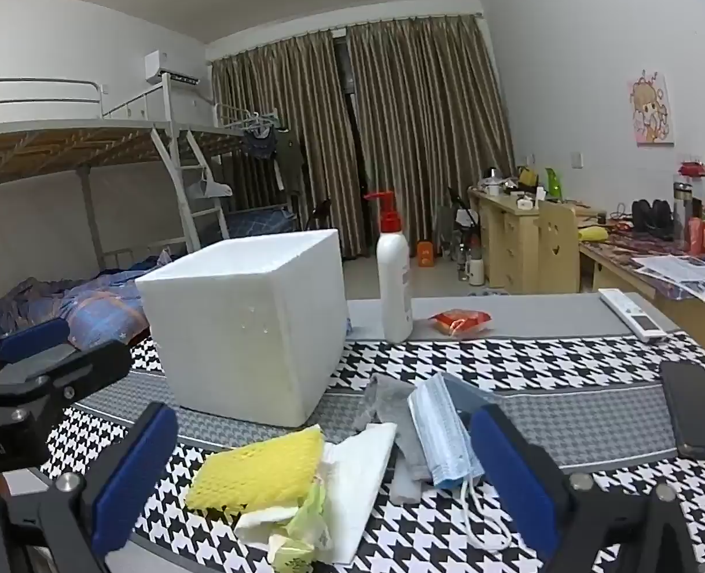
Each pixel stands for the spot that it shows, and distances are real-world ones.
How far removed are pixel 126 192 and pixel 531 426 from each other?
3.286 meters

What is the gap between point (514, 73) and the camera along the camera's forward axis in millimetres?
2671

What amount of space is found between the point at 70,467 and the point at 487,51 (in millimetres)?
4414

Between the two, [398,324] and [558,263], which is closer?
[398,324]

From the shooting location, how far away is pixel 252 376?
314 mm

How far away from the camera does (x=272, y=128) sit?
2977 millimetres

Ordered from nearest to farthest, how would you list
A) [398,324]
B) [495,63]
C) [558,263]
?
[398,324]
[558,263]
[495,63]

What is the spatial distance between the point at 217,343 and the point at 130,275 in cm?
166.1

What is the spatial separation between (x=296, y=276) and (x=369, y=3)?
432.9cm

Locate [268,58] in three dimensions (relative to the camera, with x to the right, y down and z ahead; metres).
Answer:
(-0.932, -2.737, 3.522)

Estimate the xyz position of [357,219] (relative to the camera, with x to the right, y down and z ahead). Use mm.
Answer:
(61, -758, 3988)

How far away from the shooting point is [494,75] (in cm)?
318.7

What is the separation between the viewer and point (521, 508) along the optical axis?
0.071 metres

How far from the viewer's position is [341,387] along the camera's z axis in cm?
39.0

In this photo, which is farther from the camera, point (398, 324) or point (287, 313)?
point (398, 324)

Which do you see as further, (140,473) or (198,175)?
(198,175)

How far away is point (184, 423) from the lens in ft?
1.112

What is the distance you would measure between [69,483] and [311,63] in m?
4.322

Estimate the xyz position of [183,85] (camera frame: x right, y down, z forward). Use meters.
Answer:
(-1.875, -2.347, 3.256)

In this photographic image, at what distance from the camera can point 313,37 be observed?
11.044 ft

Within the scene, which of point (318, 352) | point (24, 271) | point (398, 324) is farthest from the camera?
point (24, 271)

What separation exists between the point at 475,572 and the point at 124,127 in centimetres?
212.8

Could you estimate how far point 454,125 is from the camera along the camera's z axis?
3454 mm
